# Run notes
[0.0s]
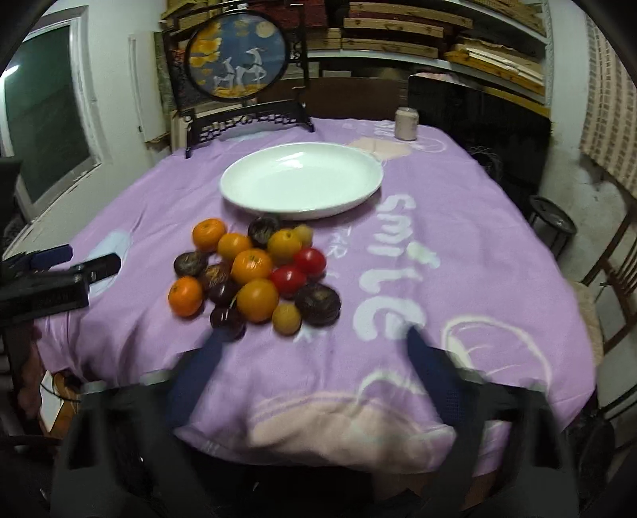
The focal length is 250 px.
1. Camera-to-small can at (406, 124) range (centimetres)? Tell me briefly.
Maybe 55.0 cm.
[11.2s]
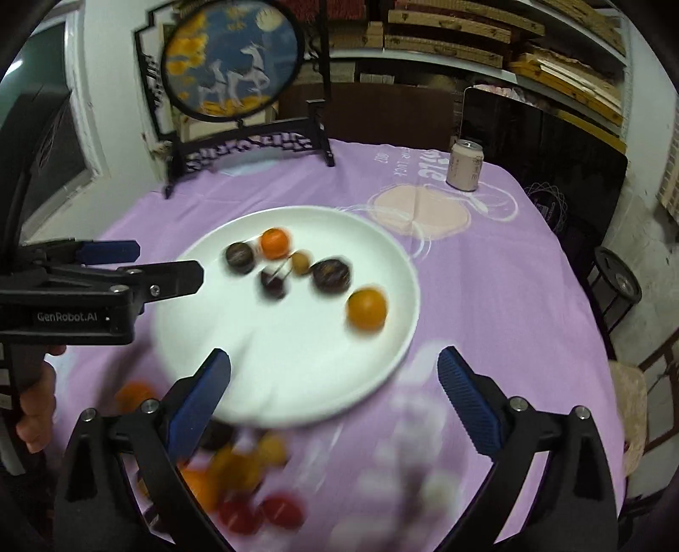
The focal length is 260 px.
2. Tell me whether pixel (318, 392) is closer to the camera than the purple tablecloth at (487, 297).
Yes
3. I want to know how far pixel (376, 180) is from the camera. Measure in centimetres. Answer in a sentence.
Its depth is about 45.7 cm.
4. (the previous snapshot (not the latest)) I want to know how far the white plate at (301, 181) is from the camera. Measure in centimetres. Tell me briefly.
38.7 cm, roughly.
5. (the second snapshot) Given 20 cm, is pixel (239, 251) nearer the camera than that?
No
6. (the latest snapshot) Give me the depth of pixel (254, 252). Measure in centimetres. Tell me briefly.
Looks like 28.3 cm.
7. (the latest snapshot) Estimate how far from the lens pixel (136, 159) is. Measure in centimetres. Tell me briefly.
Somewhere near 100.2 cm.
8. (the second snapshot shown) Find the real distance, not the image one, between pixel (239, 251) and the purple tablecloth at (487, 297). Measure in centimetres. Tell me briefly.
Estimated: 27.7 cm.
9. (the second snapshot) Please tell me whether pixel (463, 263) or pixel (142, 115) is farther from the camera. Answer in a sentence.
I think pixel (142, 115).
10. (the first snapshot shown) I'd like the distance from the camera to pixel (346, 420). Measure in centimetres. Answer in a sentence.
It's 14.1 cm away.
